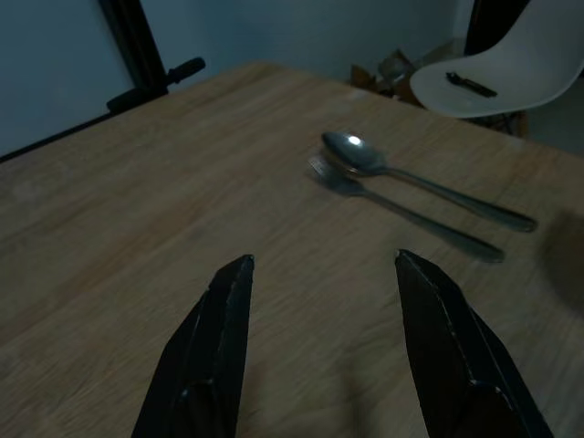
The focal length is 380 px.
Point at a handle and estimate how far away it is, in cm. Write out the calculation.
Position in the image: (465, 242)
Endpoints: (361, 194), (502, 259)
Size in the image = √((502 − 361)² + (259 − 194)²) = 155 px
Real size ≈ 11.3 cm
Depth = focal length × real size ÷ size in the image = 380 × 11.3 ÷ 155 = 27.7 cm
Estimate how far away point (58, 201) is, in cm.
34.7
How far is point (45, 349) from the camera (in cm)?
23.1
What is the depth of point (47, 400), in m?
0.207
